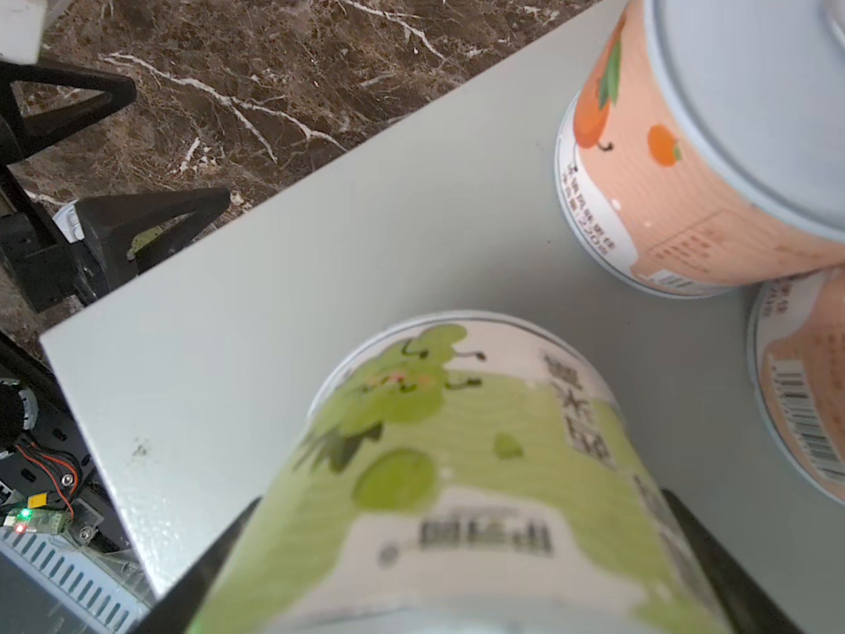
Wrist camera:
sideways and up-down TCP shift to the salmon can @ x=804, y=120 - Right: 6.1 centimeters, then up: 7.2 centimeters.
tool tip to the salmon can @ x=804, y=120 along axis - 1.9 centimeters.
